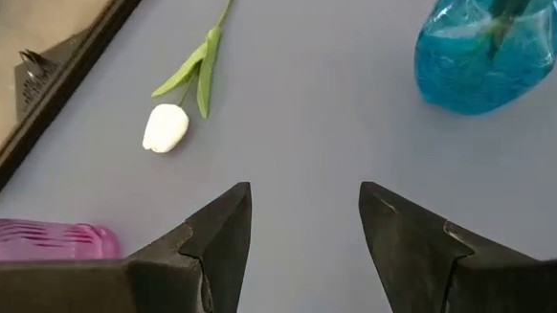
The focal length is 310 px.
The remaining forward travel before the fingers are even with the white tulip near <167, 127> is seventeen centimetres.
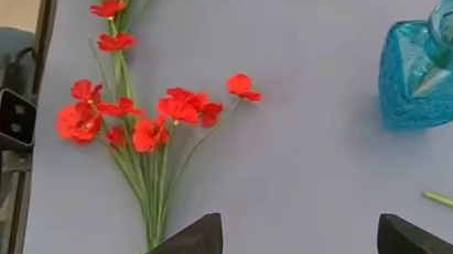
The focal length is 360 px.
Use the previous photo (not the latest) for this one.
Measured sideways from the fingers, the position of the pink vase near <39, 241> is eighteen centimetres to the left.
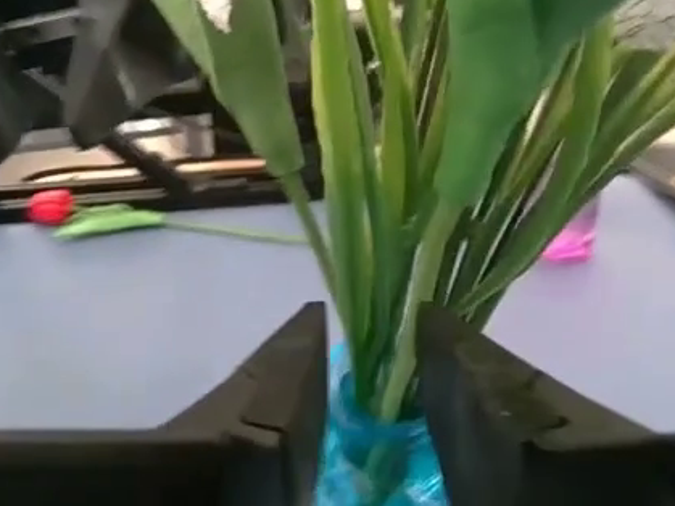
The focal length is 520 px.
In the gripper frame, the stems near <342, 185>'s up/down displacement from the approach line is three centimetres up.
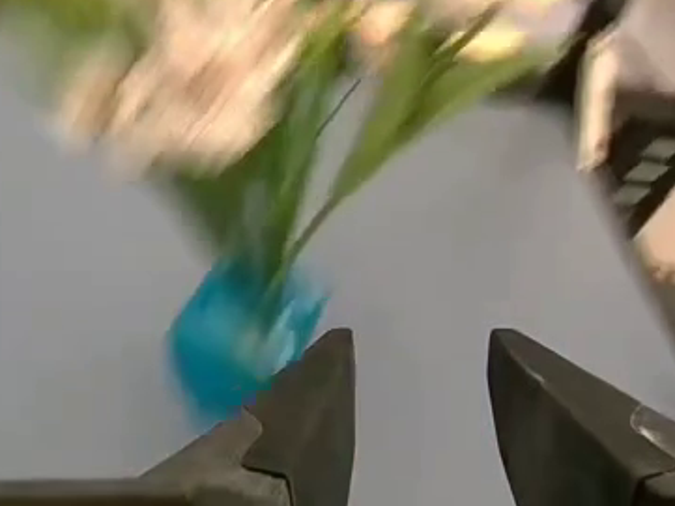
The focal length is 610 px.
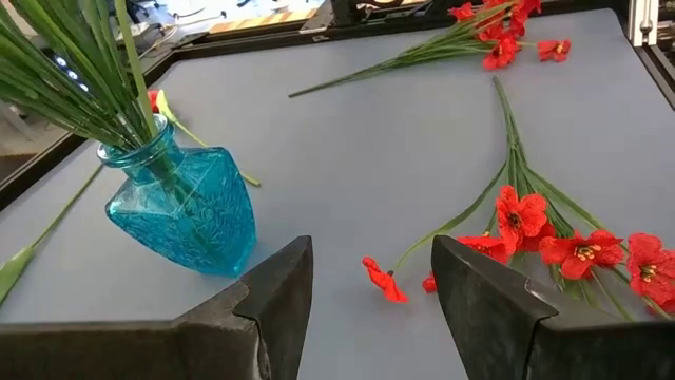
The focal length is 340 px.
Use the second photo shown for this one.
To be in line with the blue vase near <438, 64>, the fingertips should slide ten centimetres to the right.
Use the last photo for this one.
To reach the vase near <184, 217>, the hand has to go left.
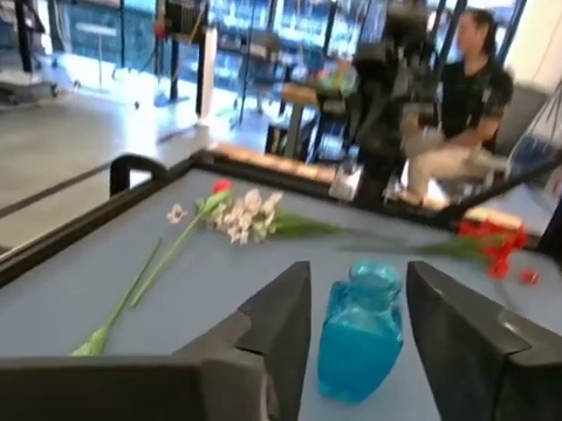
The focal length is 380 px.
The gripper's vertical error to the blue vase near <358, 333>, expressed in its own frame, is fourteen centimetres down.
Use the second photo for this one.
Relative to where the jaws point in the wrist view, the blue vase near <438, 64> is four centimetres up.
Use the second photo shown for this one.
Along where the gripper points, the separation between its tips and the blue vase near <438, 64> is fifteen centimetres.
